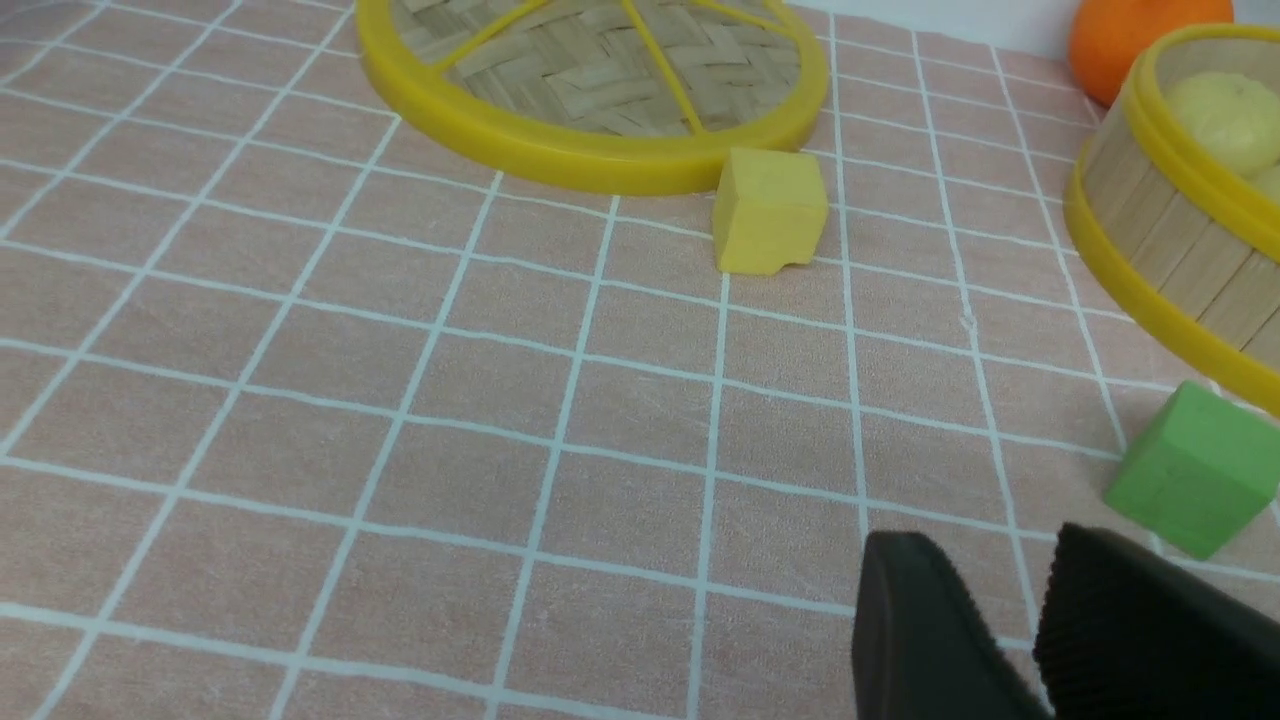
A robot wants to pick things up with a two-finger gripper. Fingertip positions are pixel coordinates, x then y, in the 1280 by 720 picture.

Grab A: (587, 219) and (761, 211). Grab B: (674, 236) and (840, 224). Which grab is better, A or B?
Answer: B

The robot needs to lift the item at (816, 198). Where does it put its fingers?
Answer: [[687, 221], [831, 236]]

